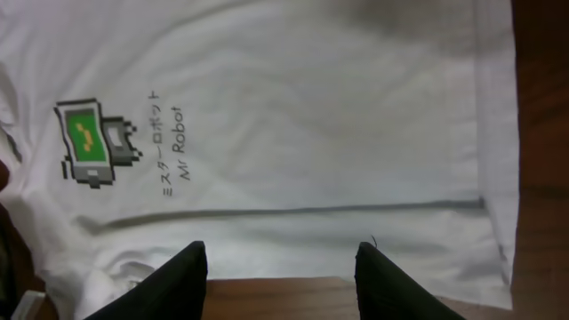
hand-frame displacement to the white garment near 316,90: right: 2.8 cm, then up: 2.3 cm, then forward: 17.4 cm
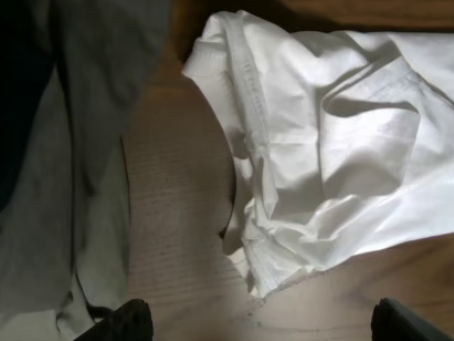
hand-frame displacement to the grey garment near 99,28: left: 9.9 cm, then up: 6.5 cm, then forward: 16.6 cm
